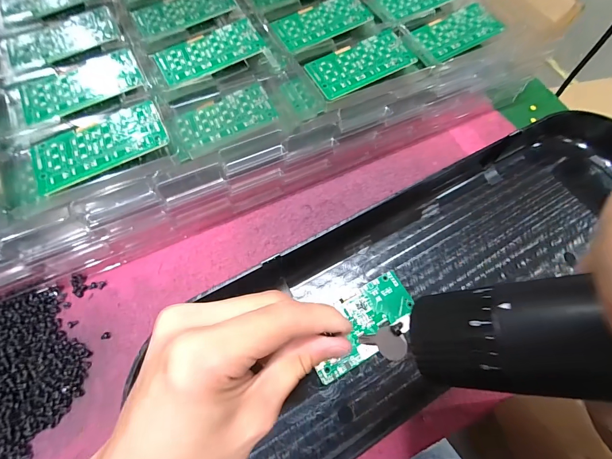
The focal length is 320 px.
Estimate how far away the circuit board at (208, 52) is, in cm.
29.2
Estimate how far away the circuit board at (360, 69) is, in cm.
29.5
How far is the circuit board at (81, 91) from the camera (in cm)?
26.8
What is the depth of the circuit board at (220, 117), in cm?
27.7
